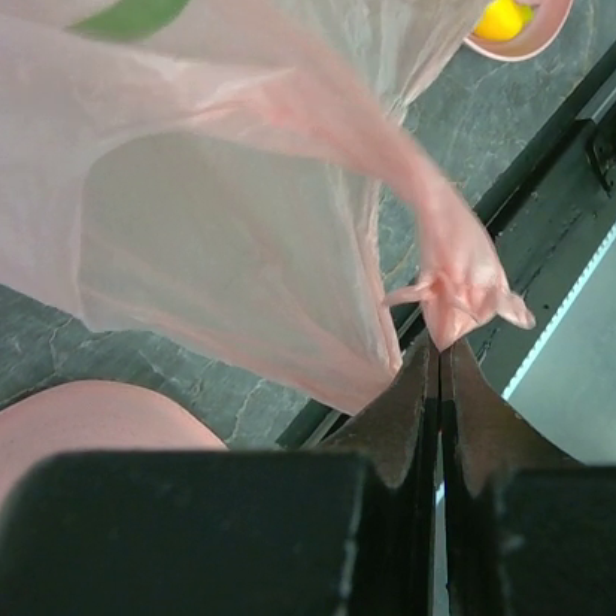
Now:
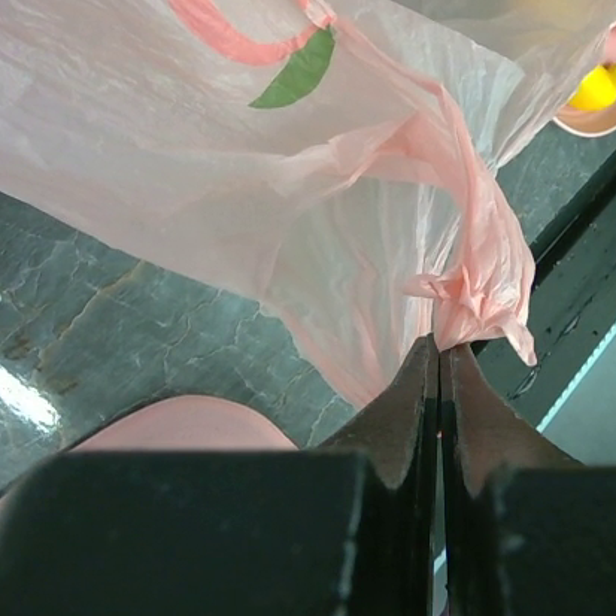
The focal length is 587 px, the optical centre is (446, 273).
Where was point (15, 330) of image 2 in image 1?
out of view
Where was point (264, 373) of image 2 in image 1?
[175, 356]
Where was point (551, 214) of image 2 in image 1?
[488, 182]
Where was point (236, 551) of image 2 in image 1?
on the gripper
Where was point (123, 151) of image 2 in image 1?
out of view
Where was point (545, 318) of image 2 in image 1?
hidden
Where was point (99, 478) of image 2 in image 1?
on the gripper
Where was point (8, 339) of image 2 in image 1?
out of view
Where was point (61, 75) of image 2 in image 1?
out of view
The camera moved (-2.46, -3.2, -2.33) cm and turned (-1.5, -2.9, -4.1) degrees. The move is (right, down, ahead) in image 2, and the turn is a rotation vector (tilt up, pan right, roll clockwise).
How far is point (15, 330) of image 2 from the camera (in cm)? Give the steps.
Match in image 1: out of view, so can't triangulate
Depth by eye ~ 25.4 cm
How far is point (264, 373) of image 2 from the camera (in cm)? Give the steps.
Match in image 1: (175, 356)
Lens distortion: small
Corrected for the turn = (175, 356) rotated by (1.5, 2.9, 4.1) degrees = (206, 321)
Parallax in x = 206 - 264 = -58 px
Pixels from centre = 206 - 446 = -240 px
Depth = (focal length * move right - pixels from centre * move ahead) / parallax = (587 * (-2.46) - (-240) * (-2.33)) / (-58) = (-1444.02 - 559.2) / (-58) = -2003.22 / (-58) = 34.5 cm
